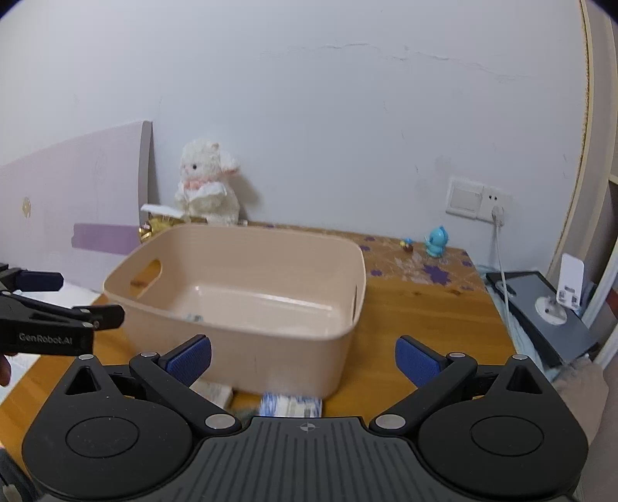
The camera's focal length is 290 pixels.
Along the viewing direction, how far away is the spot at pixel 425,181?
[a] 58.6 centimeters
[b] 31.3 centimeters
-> a
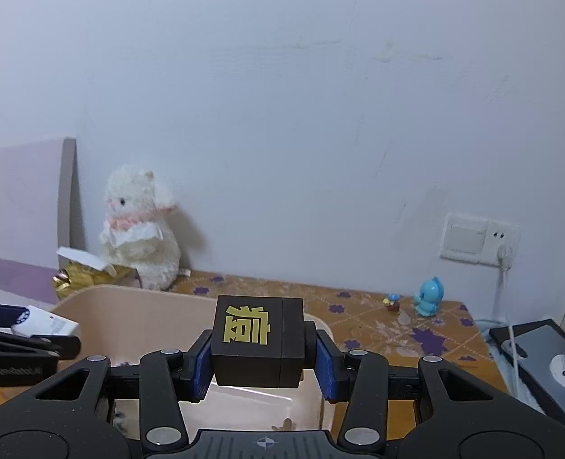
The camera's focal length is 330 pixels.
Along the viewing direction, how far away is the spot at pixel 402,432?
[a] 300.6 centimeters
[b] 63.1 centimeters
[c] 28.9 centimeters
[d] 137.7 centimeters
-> c
